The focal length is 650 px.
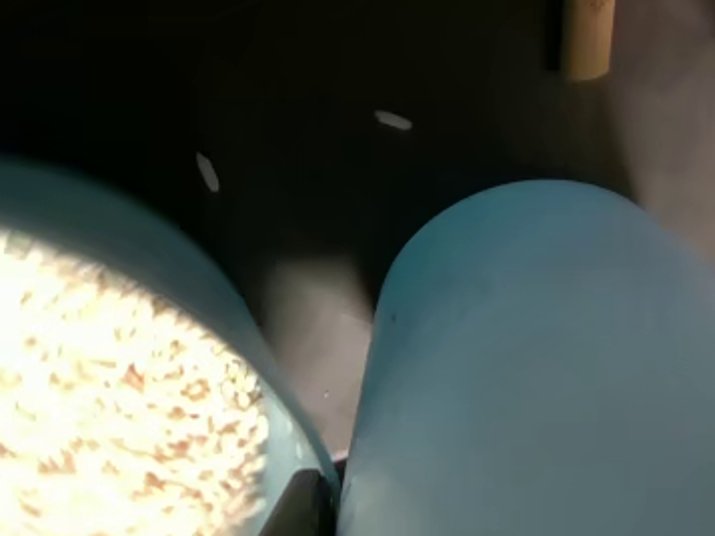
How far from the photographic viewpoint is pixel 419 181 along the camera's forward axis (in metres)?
0.118

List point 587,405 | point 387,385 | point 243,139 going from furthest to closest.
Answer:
1. point 243,139
2. point 387,385
3. point 587,405

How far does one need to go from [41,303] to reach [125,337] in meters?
0.015

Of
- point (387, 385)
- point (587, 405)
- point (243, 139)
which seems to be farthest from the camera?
point (243, 139)

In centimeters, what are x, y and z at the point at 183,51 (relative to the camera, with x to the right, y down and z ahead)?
(-2.8, -3.5, 10.4)

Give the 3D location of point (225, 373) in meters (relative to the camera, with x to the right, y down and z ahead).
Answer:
(-0.025, 0.020, 0.122)

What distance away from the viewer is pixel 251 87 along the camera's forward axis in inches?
4.23

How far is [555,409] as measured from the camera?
0.066 metres

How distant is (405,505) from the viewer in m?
0.066

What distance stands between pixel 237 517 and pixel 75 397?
4.2cm

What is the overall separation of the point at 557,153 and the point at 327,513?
75 millimetres

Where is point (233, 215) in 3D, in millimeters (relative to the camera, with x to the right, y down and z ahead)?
(-23, -10, 118)

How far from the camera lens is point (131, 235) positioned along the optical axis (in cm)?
11.1

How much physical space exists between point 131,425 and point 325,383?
0.131ft

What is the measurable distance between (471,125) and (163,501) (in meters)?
0.097

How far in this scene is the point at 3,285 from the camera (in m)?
0.109

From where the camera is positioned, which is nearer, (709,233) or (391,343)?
(391,343)

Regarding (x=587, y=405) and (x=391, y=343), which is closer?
(x=587, y=405)

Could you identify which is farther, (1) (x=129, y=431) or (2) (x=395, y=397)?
(1) (x=129, y=431)

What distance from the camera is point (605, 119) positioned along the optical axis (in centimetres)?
11.5

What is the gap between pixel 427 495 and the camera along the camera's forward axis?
0.212 feet

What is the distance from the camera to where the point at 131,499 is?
0.133 meters
